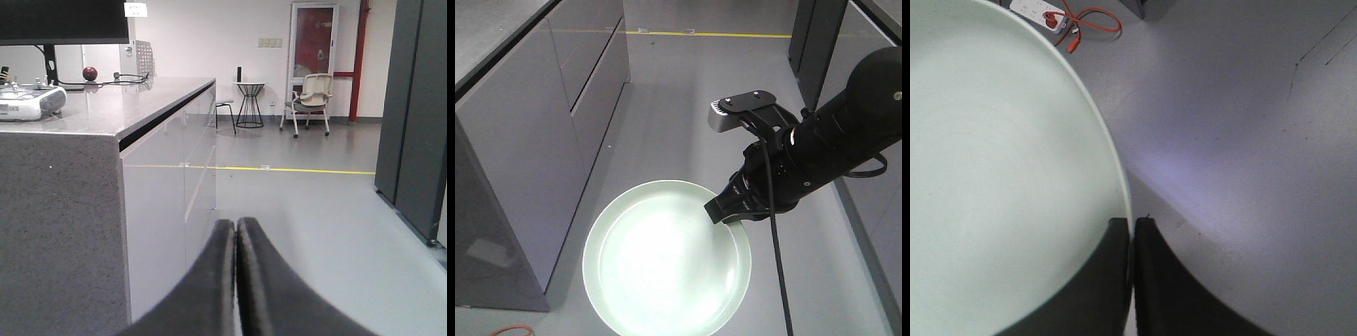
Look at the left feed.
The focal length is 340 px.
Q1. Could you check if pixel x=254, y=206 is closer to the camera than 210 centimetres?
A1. no

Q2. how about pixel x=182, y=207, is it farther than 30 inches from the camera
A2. yes

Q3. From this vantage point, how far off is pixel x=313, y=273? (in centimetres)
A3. 183.5 centimetres.

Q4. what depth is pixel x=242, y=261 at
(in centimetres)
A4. Roughly 10.1 centimetres from the viewpoint.

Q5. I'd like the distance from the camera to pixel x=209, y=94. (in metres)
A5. About 2.006 metres.

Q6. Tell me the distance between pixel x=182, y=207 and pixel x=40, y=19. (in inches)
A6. 33.6 inches or so.

